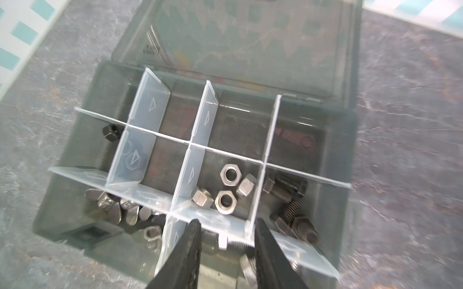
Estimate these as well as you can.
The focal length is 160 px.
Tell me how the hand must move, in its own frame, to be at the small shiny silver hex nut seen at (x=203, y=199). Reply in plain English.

Go 2.5 cm to the left, 4.9 cm down and 7.1 cm forward.

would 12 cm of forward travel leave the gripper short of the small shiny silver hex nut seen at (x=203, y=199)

nope

